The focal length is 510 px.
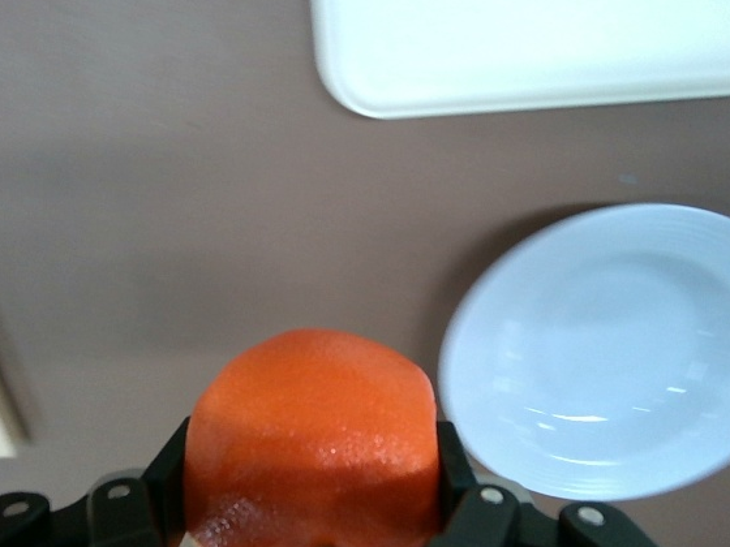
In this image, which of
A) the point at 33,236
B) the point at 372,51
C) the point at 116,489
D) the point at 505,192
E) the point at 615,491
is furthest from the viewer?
the point at 615,491

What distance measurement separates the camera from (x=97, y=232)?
0.33 metres

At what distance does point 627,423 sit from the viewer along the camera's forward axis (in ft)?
1.19

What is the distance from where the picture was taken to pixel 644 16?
27.1cm

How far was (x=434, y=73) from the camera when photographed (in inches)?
11.20

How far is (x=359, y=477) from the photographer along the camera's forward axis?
11.7 centimetres

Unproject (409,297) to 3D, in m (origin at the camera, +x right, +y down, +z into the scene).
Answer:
(0.030, 0.016, 0.345)

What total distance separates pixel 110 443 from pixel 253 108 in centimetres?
29.6

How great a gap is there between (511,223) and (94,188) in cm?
26.9

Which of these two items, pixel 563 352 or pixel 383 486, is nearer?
pixel 383 486

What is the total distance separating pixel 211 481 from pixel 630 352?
1.034ft

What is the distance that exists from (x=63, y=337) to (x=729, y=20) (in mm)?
465

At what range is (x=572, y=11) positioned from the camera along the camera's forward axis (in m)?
0.27

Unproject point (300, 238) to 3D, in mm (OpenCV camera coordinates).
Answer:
(-42, -23, 330)

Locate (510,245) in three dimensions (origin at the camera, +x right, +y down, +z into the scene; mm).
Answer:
(93, -18, 328)

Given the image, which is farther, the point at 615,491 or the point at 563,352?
the point at 615,491

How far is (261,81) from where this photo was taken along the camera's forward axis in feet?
0.96

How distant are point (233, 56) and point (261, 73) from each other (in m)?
0.02

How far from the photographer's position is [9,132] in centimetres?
30.8

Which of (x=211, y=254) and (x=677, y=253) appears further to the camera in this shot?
(x=211, y=254)

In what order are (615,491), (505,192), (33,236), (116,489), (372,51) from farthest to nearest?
(615,491)
(33,236)
(505,192)
(372,51)
(116,489)

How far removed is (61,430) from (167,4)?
0.33 m

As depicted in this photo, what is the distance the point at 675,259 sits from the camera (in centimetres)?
30.5
